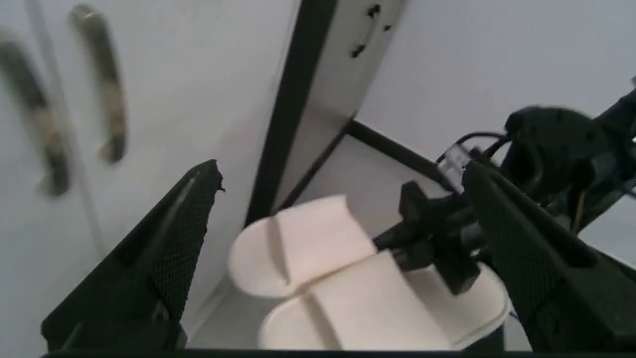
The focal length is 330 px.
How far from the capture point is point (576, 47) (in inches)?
45.60

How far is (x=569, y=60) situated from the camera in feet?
3.883

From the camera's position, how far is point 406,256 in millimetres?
327

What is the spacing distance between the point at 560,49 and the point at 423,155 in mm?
641

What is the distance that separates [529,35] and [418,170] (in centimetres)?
68.3

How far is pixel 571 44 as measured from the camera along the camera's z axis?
115.7cm

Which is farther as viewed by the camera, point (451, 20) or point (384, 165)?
point (384, 165)

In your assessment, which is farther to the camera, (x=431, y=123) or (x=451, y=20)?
(x=431, y=123)

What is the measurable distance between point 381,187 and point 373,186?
0.039 meters

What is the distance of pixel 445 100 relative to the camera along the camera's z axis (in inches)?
54.64

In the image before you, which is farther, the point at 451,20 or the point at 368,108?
the point at 368,108

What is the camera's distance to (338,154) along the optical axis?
142.1 cm

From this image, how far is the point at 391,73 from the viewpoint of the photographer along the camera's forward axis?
1.368m

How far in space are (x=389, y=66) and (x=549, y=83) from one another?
0.610 metres

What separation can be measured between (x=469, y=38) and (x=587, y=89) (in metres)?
0.480

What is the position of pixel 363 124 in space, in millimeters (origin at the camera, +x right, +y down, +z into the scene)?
(222, -270, 1535)

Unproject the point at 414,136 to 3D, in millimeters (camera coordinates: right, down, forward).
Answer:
(459, -211, 1513)

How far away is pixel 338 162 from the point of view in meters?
1.385

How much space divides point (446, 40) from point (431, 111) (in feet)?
0.967

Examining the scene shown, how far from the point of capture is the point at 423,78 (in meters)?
1.365

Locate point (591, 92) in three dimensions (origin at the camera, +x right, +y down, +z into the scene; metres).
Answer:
(1.039, -0.335, 1.215)
